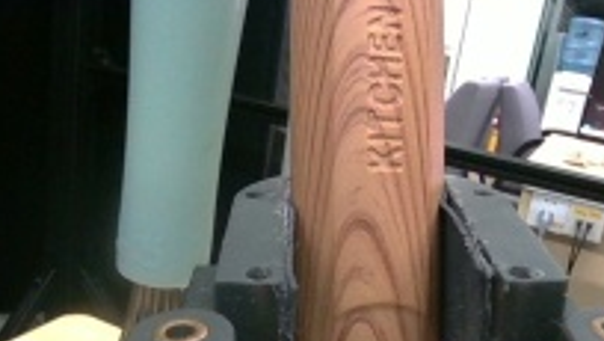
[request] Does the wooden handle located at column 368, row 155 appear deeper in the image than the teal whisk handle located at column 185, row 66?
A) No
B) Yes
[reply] A
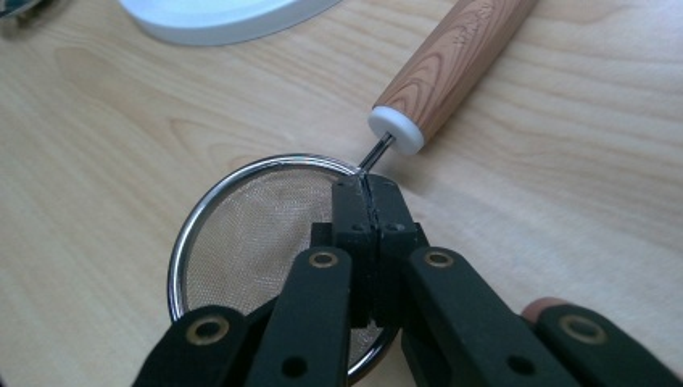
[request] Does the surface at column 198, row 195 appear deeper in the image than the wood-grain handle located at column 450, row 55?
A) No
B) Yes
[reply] B
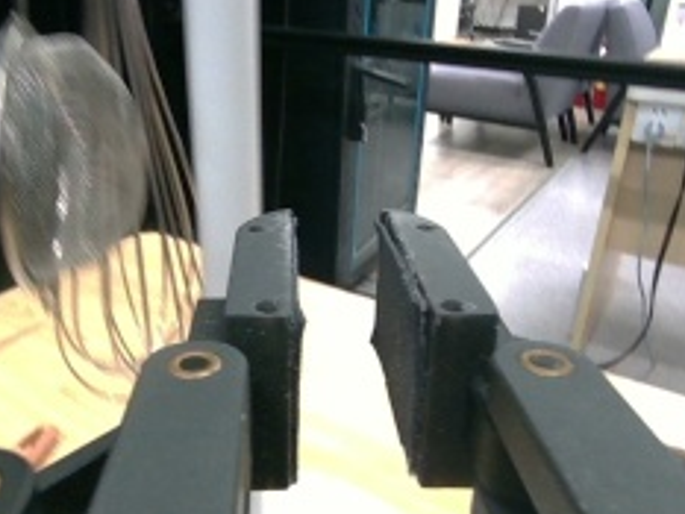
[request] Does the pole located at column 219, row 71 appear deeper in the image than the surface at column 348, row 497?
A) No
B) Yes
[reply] A
